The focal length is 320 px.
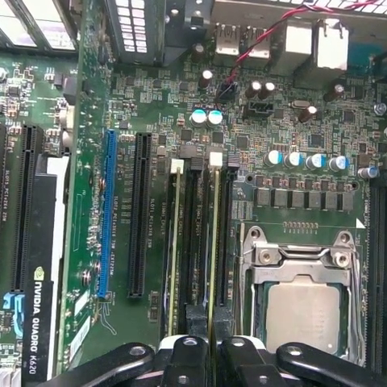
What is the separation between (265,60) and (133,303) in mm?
158

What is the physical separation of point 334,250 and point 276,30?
129 mm

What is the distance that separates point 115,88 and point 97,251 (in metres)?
0.09

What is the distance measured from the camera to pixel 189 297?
0.586ft

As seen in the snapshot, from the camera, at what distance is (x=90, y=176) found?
0.439 ft

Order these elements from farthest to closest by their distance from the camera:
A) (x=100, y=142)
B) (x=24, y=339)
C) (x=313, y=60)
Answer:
1. (x=313, y=60)
2. (x=100, y=142)
3. (x=24, y=339)

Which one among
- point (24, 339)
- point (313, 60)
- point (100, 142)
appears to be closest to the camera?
point (24, 339)

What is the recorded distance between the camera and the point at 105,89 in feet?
0.51

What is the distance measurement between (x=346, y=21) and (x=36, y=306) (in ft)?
0.64

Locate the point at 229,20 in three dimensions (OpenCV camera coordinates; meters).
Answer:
(0.019, -0.094, 0.173)

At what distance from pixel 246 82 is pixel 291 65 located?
27 millimetres

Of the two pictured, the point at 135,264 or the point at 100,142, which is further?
the point at 135,264

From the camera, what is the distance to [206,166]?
184 mm

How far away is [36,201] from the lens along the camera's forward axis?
11.0cm

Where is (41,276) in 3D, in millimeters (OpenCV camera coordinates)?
(-53, 29, 108)

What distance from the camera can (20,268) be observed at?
16.7 cm

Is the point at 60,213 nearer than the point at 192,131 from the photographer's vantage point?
Yes

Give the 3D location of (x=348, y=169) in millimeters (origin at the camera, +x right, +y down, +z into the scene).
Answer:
(96, -15, 198)

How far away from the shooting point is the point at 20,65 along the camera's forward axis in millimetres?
180

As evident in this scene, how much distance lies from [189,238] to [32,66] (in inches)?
5.24

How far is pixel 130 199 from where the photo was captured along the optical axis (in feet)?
0.60

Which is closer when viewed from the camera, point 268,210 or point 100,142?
point 100,142

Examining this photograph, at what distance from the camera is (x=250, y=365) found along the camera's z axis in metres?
0.10
